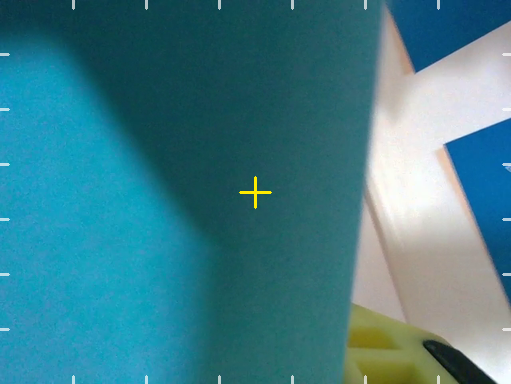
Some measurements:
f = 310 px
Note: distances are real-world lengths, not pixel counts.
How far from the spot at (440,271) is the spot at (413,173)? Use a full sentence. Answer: A string stretched from the spot at (413,173) to the spot at (440,271) would measure 15.9 centimetres.
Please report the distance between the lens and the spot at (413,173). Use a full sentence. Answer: The depth at the spot at (413,173) is 50.8 centimetres.
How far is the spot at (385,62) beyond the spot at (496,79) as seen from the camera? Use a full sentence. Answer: Relative to the camera, the spot at (385,62) is deeper than the spot at (496,79) by 9.8 centimetres.
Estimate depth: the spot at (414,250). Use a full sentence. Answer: Relative to the camera, the spot at (414,250) sits at a depth of 50.7 centimetres.
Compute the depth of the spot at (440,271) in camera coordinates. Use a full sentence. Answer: The spot at (440,271) has a depth from the camera of 48.3 centimetres.
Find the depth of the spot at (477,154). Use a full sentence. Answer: Seen from the camera, the spot at (477,154) lies at a depth of 45.0 centimetres.
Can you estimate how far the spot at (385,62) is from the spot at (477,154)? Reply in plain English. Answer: Straight-line distance, the spot at (477,154) to the spot at (385,62): 21.0 centimetres.
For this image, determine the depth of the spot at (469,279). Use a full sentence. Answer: The distance from the camera to the spot at (469,279) is 45.8 centimetres.
